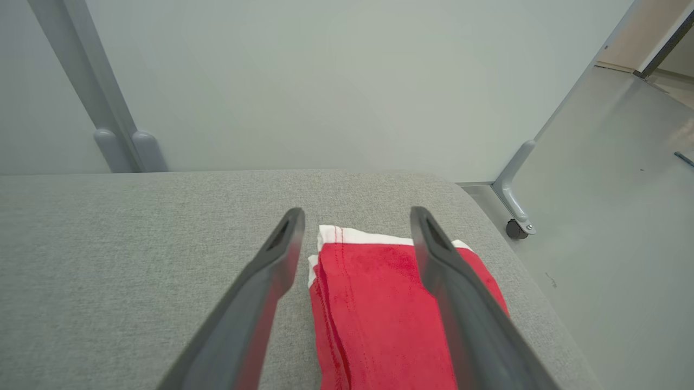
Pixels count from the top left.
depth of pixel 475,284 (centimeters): 7.4
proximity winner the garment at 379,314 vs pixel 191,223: garment at 379,314
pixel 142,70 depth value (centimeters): 43.0
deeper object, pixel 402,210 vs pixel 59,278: pixel 402,210
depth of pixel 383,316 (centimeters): 17.1
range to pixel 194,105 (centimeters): 49.1
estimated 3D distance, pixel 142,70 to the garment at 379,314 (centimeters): 52.2
